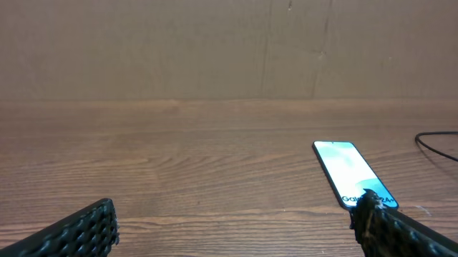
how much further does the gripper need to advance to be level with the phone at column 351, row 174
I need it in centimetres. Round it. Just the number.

22

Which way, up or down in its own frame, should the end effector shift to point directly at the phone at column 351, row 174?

down

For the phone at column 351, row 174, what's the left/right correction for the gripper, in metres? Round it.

right: 0.19

